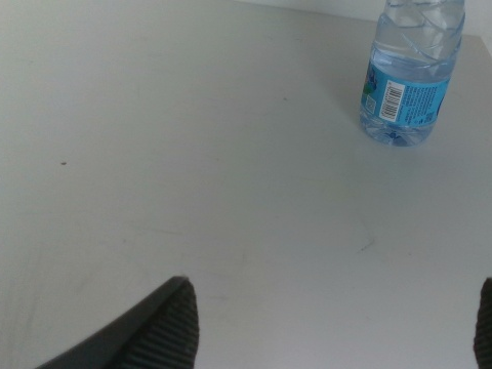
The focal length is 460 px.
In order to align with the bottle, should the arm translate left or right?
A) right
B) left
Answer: A
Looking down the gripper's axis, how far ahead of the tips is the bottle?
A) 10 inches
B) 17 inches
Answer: A
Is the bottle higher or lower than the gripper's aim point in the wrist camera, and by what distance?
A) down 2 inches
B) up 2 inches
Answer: B
